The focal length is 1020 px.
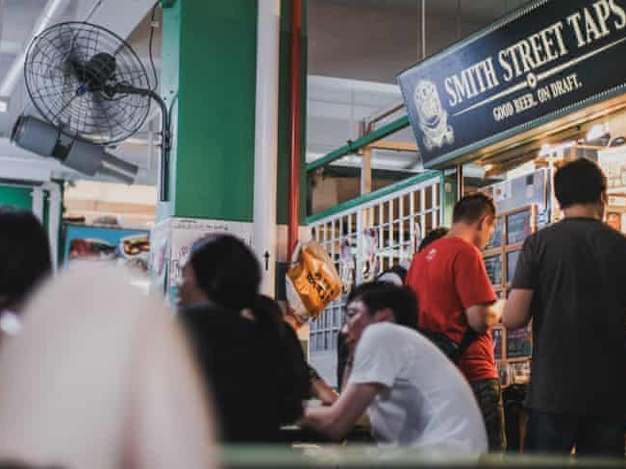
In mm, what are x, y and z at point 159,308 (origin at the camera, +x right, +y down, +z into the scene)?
(-128, 61, 849)

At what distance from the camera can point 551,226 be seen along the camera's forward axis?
3833 mm

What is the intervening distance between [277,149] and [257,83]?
417mm

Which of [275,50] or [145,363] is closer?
[145,363]

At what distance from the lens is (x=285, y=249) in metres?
6.14

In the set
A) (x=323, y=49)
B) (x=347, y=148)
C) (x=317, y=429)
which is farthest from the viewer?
(x=323, y=49)

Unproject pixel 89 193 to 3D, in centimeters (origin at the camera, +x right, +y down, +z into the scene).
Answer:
(-420, -77, 1916)

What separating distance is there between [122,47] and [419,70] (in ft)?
6.15

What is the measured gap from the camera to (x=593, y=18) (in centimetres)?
506

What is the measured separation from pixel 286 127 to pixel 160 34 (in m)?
3.70

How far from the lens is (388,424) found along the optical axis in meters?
3.26

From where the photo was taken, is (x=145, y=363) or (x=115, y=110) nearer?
(x=145, y=363)

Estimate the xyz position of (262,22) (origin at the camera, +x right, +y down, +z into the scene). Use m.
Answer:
(-0.30, -1.26, 6.09)

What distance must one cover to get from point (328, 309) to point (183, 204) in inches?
109

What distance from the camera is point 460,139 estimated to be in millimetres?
6306

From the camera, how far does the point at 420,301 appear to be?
14.8 feet

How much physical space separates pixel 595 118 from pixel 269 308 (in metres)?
3.28

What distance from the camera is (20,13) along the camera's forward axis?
10445mm

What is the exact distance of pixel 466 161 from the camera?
647 centimetres

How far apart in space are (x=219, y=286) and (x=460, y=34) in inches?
304

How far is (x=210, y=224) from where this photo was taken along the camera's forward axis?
604cm

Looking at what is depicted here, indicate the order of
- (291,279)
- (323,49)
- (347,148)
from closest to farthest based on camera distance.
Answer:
1. (291,279)
2. (347,148)
3. (323,49)

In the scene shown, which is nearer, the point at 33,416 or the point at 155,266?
the point at 33,416
